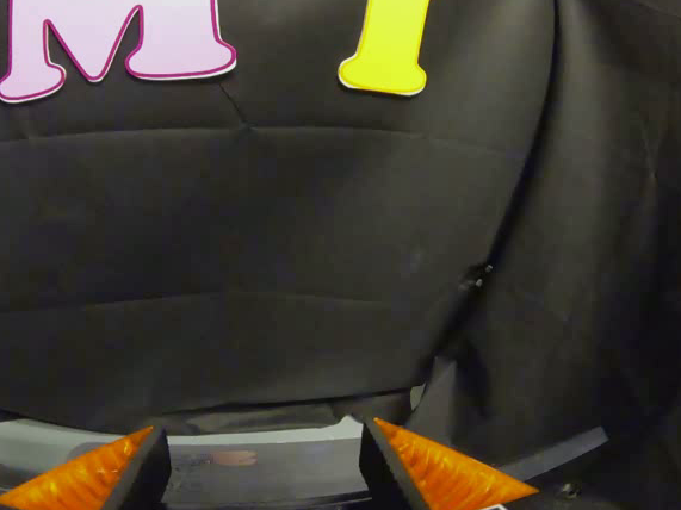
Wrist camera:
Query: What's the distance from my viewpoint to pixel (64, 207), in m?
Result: 0.491 m
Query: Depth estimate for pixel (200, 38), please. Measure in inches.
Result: 17.0 in
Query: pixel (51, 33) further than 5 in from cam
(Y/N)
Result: Y
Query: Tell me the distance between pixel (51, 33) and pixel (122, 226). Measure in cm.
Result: 37.5 cm
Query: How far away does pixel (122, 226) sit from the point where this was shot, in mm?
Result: 544 mm
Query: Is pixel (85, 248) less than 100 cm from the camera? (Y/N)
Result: Y
